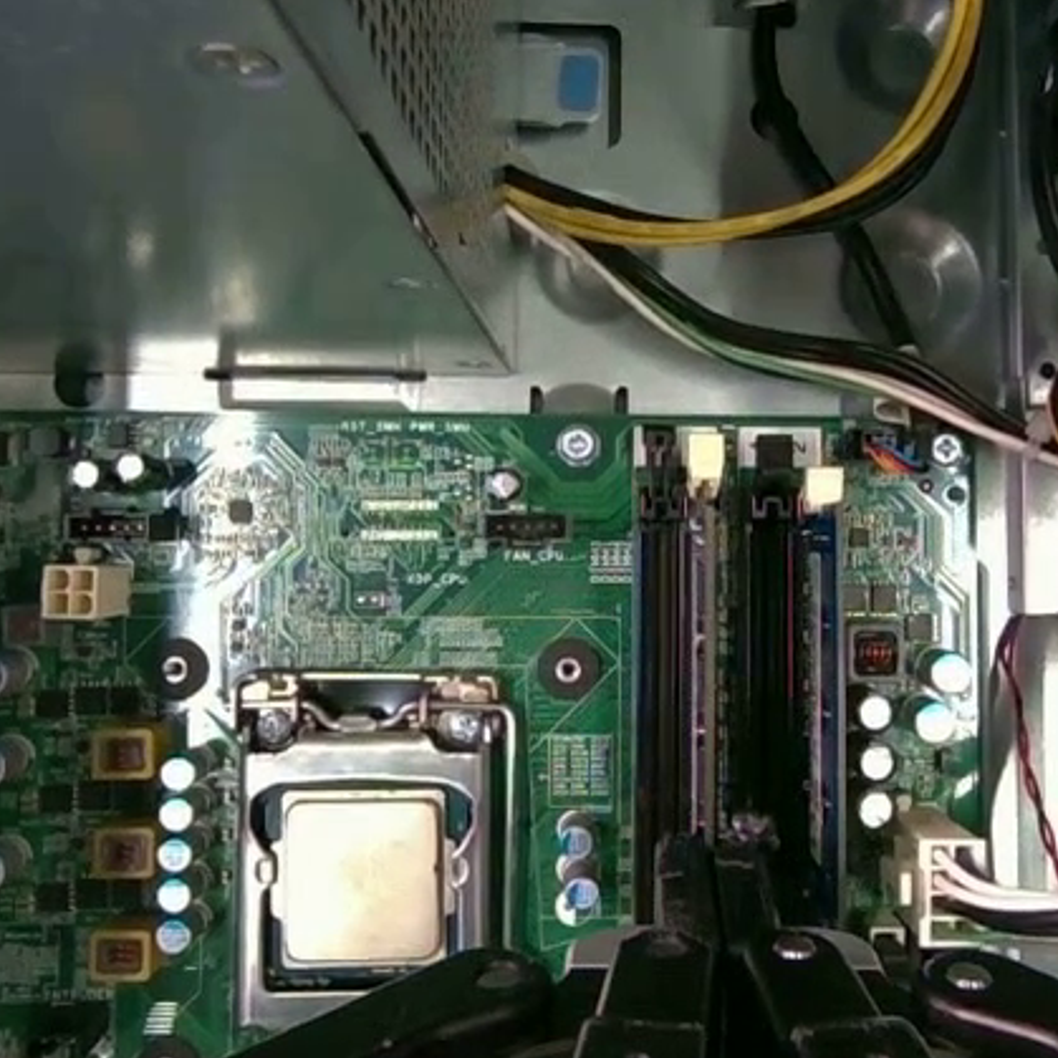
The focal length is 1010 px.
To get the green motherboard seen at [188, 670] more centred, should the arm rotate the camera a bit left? Yes
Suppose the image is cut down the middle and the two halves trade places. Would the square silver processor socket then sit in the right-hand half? Yes
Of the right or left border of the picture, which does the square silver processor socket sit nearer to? Left
